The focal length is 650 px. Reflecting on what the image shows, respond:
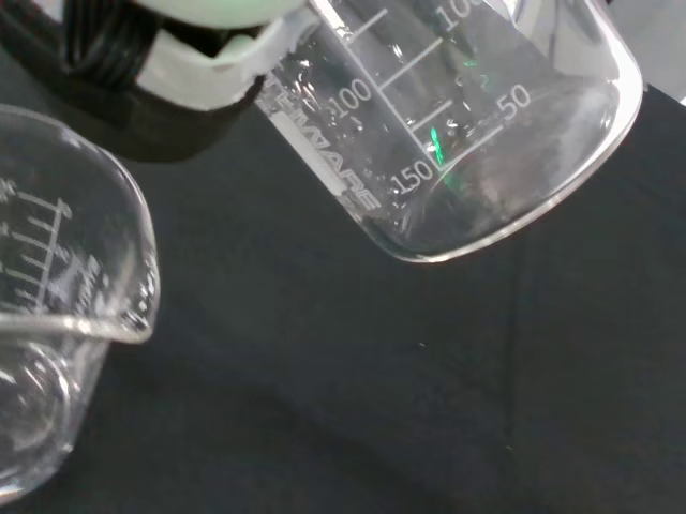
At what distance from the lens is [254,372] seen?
0.27 m

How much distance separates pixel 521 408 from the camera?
1.084 feet

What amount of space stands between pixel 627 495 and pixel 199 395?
21.6cm

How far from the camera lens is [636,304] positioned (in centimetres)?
45.2

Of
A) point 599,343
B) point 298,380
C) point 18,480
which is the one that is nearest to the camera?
point 18,480

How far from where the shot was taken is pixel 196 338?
268mm

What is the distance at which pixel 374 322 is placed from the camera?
32.2 cm

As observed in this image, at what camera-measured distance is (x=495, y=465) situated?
29.7 centimetres

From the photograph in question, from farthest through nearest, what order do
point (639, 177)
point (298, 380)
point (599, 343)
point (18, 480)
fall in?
point (639, 177), point (599, 343), point (298, 380), point (18, 480)

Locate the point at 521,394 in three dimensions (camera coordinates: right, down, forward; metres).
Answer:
(0.090, 0.070, 0.337)

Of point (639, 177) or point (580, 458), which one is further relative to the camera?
point (639, 177)

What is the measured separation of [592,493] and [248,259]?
0.648 feet

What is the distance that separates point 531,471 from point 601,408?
0.08 m

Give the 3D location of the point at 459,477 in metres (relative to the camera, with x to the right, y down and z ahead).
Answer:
(0.049, 0.095, 0.284)

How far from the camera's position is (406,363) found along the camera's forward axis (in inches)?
12.36

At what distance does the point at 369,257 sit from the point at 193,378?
0.428 ft

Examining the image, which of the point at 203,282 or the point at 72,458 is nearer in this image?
the point at 72,458

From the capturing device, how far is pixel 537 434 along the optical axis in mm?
323

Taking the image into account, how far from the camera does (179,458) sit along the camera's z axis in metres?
0.23

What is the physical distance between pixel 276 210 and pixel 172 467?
0.15 metres

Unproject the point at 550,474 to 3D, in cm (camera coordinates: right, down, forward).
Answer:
(9.6, 10.2, 30.9)

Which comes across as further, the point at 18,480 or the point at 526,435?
the point at 526,435
